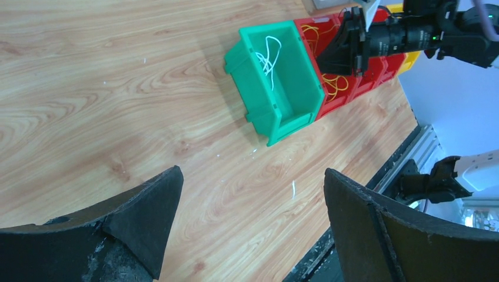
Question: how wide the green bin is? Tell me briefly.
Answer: The green bin: about 0.132 meters.

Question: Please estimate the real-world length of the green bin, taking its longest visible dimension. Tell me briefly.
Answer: Approximately 0.189 meters.

